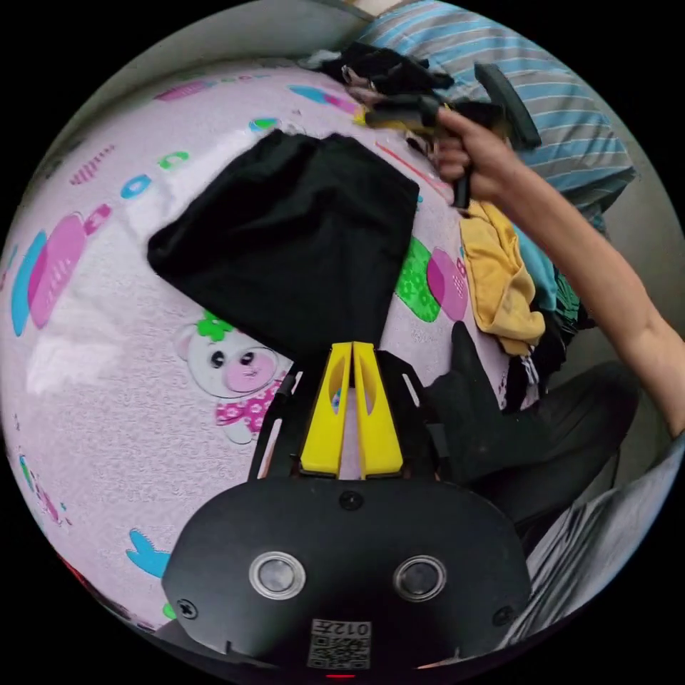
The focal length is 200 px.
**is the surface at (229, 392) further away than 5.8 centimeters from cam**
yes

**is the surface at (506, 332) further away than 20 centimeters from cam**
yes

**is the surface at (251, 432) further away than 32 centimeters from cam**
no

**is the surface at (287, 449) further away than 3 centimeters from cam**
yes

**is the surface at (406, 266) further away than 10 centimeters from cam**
yes

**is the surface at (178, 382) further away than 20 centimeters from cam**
no

